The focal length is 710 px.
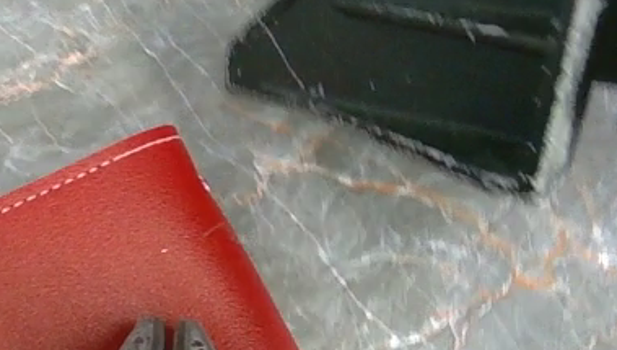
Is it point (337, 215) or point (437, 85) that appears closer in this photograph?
point (437, 85)

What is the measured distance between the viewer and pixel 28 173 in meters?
0.163

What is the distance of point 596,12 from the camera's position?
112 millimetres

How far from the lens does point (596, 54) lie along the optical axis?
12.0cm

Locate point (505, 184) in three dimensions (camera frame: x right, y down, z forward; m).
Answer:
(0.032, 0.002, 0.124)

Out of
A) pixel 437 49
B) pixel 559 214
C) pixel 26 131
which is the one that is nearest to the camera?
pixel 437 49

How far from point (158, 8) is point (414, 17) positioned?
84 millimetres

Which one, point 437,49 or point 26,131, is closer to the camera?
point 437,49

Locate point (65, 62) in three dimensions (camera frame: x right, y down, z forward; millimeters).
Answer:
(-63, -29, 178)

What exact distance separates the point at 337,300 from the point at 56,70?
3.69 inches

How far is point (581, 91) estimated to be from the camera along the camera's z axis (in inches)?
4.67

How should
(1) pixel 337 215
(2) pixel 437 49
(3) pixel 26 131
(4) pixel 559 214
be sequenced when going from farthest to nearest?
(4) pixel 559 214 → (1) pixel 337 215 → (3) pixel 26 131 → (2) pixel 437 49

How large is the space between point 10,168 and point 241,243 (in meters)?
0.060

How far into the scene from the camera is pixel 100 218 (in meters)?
0.148

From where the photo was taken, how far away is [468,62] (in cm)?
13.5

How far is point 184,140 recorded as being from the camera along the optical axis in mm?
184

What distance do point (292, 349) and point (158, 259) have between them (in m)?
0.038

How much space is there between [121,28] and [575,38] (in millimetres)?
118

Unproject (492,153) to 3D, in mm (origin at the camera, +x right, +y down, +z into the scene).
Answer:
(31, -3, 129)

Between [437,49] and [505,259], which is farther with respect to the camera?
[505,259]

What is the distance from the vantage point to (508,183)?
0.124 m

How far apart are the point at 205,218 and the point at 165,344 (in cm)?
3.5

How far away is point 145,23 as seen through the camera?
192 mm
